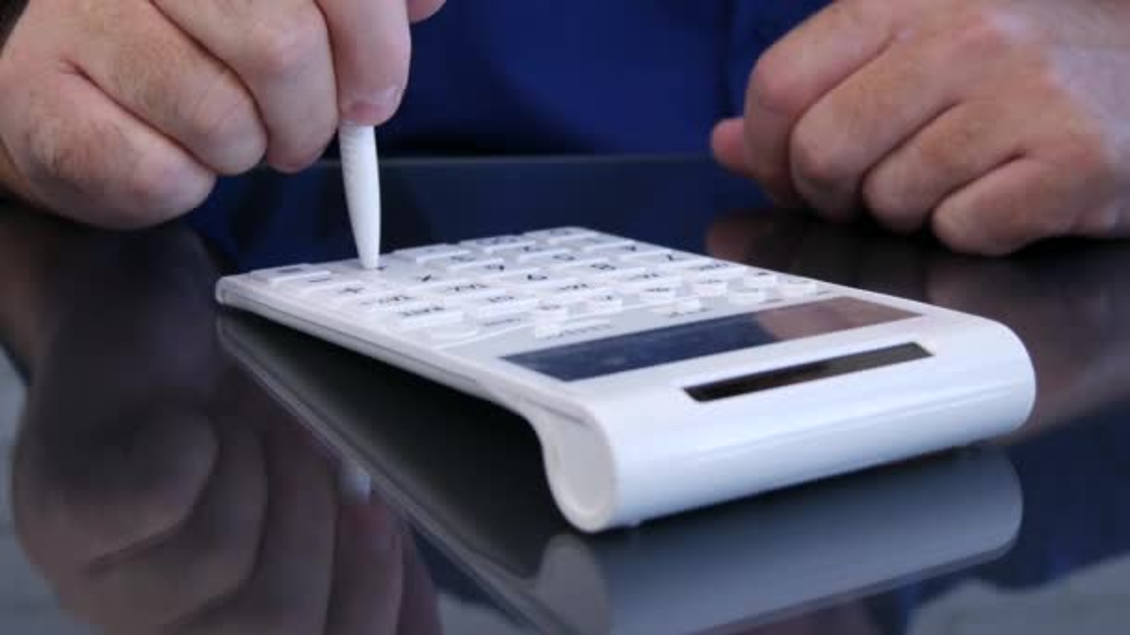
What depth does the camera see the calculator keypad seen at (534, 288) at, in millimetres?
The calculator keypad seen at (534, 288) appears at a camera distance of 506mm.
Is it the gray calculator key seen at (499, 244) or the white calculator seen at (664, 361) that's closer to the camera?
Out of the gray calculator key seen at (499, 244) and the white calculator seen at (664, 361), closest to the camera is the white calculator.
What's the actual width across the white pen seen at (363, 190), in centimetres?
The estimated width of the white pen seen at (363, 190) is 0.9cm.
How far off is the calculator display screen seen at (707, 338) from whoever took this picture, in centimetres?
The calculator display screen seen at (707, 338) appears at a camera distance of 44.4cm.
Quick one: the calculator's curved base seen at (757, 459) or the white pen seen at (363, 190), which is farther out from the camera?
Given the white pen seen at (363, 190) and the calculator's curved base seen at (757, 459), the farther one from the lens is the white pen.
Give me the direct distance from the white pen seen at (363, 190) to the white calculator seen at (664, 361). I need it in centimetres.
The 3D distance between the white pen seen at (363, 190) and the white calculator seen at (664, 361) comes to 16.4cm.
